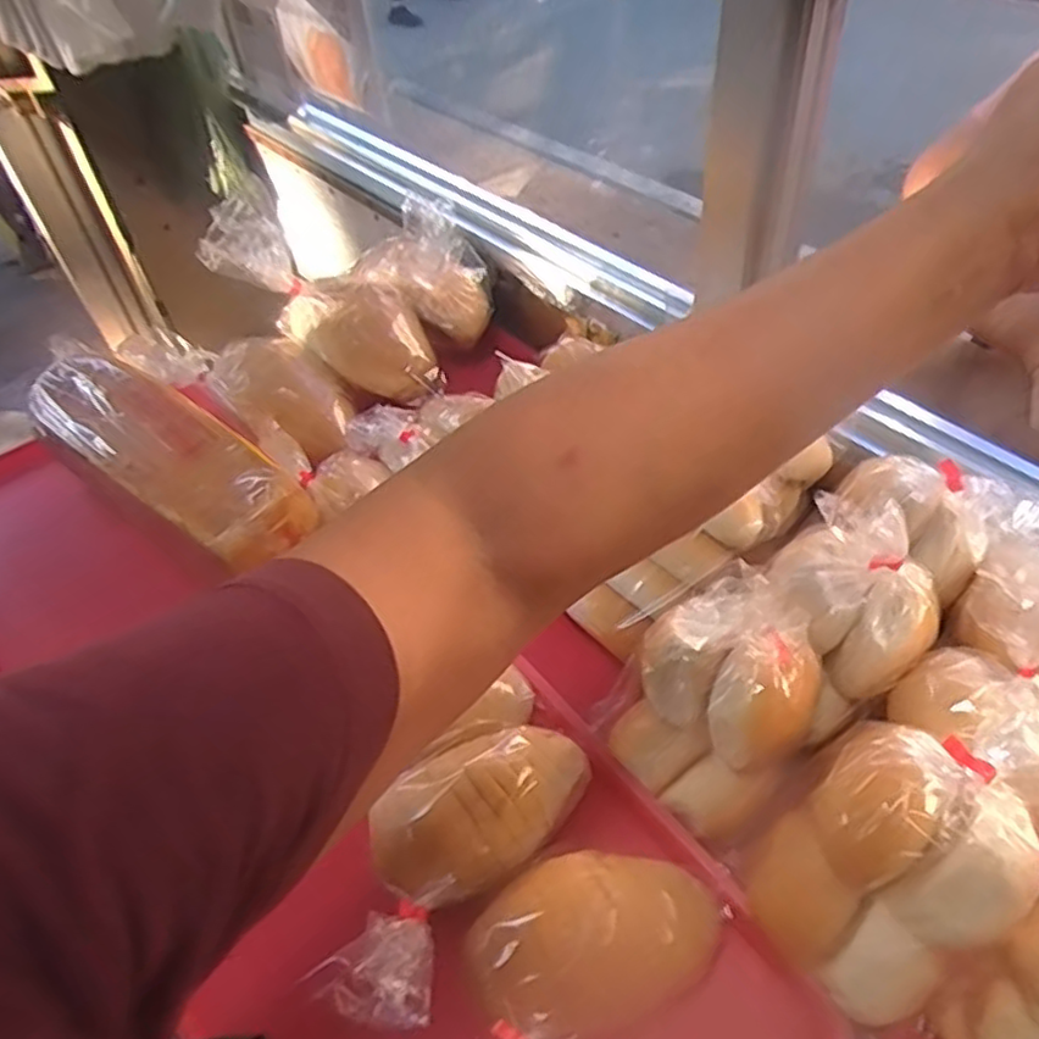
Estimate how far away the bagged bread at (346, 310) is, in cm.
80.7
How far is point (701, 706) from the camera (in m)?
0.434
